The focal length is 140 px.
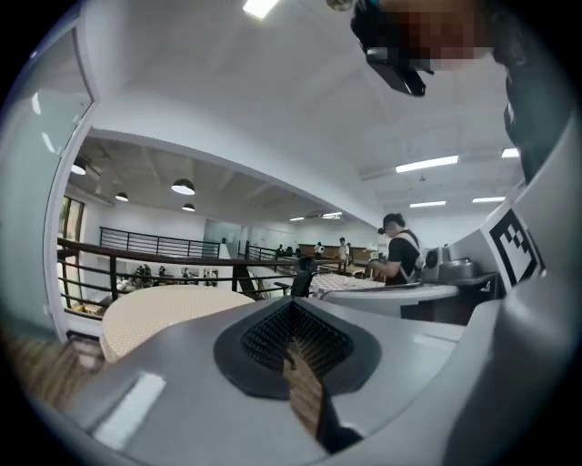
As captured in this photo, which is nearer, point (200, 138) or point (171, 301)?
point (171, 301)

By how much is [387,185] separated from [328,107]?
4526 mm

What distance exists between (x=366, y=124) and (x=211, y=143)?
3.617 m

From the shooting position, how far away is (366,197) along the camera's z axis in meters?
5.513

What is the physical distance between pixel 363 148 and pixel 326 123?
153.0 centimetres

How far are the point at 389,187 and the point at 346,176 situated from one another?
285.9cm

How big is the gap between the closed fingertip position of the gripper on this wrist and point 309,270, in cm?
146.1

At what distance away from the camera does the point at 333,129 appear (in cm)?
311.8

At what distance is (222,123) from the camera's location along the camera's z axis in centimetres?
176.8

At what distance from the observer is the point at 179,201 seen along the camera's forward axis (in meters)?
6.964

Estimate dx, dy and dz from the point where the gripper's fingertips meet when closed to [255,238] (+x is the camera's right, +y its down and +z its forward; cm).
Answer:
(-266.8, 38.4, 972.8)

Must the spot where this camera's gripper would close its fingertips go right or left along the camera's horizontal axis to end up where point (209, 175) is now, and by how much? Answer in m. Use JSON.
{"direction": "left", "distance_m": 4.153}

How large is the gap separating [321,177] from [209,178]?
242.00 inches

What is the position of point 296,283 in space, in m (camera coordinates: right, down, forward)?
(0.062, 0.596, 1.531)

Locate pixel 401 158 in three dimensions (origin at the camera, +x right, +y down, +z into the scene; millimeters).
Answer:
(3701, -2470, 3576)

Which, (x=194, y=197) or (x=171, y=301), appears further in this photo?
(x=194, y=197)

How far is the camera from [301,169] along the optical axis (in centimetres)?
285.9

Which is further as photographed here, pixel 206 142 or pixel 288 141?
pixel 288 141

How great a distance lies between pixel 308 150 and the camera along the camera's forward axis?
3.152 metres

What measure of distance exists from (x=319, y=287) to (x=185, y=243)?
9.537 m

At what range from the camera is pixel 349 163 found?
443.1cm

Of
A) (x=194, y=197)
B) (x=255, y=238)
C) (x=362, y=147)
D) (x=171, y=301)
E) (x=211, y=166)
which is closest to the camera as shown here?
(x=171, y=301)

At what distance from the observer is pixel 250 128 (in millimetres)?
2104

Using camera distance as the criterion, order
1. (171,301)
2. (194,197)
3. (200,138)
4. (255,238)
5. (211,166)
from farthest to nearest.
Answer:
(255,238)
(194,197)
(211,166)
(200,138)
(171,301)

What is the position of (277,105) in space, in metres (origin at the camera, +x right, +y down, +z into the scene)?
(-0.300, -2.785, 2.372)

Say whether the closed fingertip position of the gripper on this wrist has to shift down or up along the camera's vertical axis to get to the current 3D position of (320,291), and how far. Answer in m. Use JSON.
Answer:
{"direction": "down", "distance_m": 0.802}

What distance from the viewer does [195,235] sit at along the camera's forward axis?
27.011 feet
